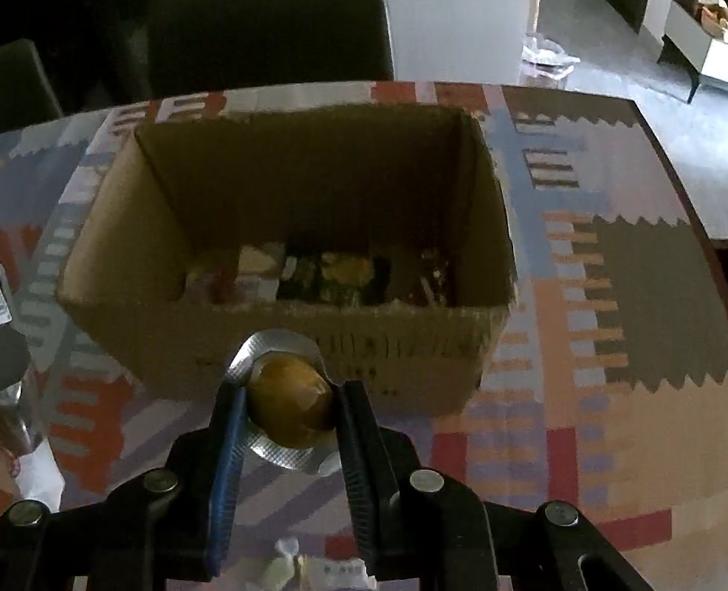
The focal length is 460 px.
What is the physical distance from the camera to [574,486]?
0.284 m

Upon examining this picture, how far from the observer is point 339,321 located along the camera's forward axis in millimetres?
193

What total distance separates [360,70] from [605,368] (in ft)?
1.509

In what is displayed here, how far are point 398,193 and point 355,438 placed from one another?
251 millimetres

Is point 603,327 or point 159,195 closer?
point 159,195

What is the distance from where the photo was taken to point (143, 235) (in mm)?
294

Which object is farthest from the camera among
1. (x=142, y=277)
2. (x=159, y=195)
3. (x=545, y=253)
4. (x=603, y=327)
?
(x=545, y=253)

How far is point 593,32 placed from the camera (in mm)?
1963

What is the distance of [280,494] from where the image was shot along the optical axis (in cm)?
29.2

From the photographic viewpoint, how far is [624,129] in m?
0.470

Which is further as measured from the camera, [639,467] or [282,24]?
[282,24]

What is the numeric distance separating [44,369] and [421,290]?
1.124 ft

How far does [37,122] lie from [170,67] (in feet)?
0.991

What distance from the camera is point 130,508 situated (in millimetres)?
65

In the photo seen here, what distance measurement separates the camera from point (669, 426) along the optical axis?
11.71 inches

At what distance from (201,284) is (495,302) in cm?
24.4

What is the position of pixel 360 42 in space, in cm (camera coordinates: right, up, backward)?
(0.6, 32.7, -52.8)

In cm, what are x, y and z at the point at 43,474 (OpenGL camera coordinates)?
(-10.4, -6.3, -11.6)

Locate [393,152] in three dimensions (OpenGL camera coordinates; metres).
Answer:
(0.021, 0.093, -0.290)

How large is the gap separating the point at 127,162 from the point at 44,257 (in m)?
0.239

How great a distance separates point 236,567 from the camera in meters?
0.264

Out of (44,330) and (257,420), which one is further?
(44,330)

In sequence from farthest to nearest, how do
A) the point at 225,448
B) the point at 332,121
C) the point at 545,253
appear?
the point at 545,253 > the point at 332,121 > the point at 225,448
